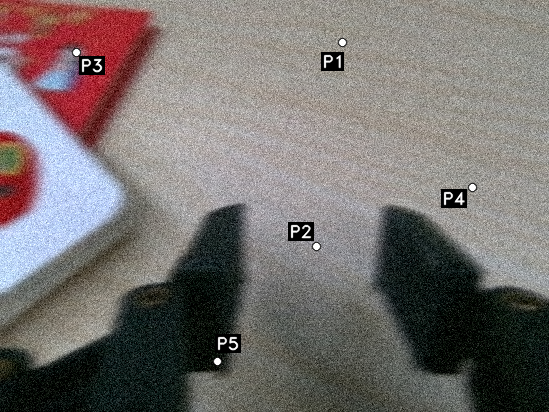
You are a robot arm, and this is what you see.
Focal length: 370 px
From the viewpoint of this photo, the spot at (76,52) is 16.5 cm away.
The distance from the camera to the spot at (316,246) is 12.7 cm.
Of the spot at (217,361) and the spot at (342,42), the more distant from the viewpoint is the spot at (342,42).
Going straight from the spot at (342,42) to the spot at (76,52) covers 12.2 cm.
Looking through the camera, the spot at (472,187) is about 13.7 cm away.
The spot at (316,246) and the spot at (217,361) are 6.3 cm apart.
